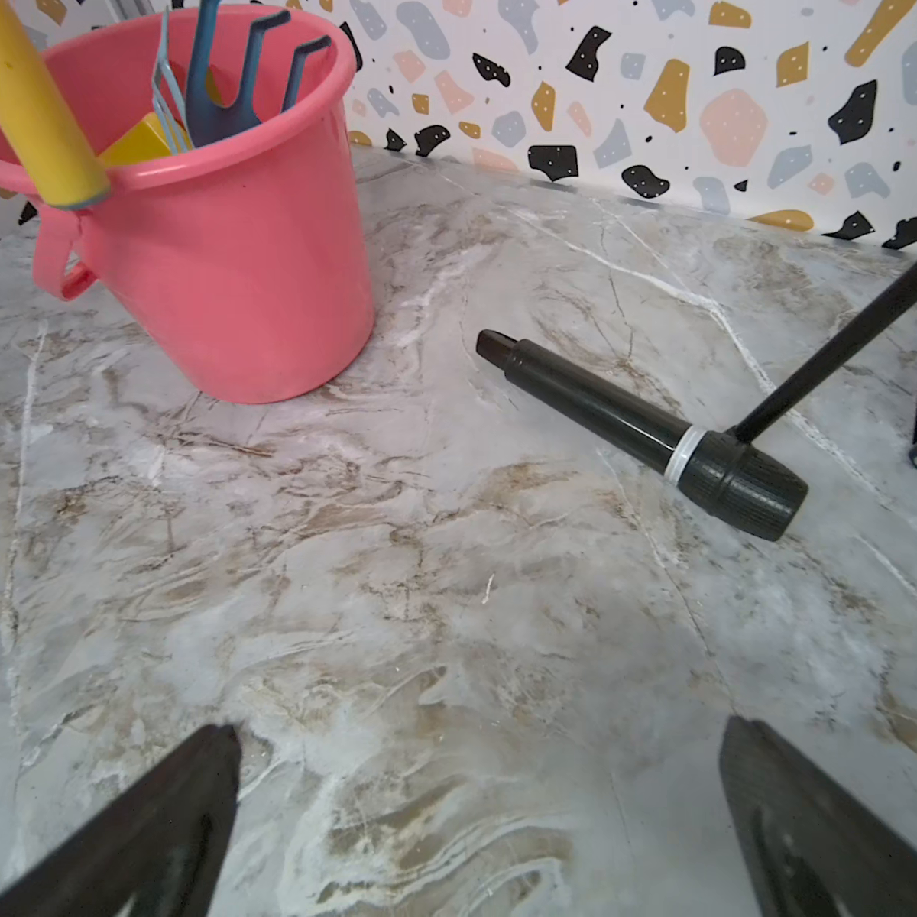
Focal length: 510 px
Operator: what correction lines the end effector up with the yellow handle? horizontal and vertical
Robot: About 0.176 metres left and 0.118 metres up.
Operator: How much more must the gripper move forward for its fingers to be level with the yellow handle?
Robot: Something like 0.163 metres.
